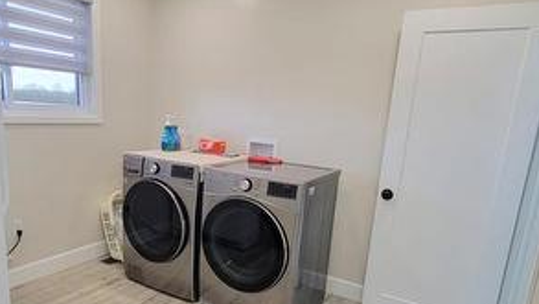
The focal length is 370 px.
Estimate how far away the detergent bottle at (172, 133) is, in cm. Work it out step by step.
Edge pixels: (170, 114), (170, 151)
Real size ≈ 29.9 cm
Size in pixels = 151 - 114 = 37 px
Distance = focal length · real size / size in pixels = 370 · 29.9 / 37 = 299.0 cm
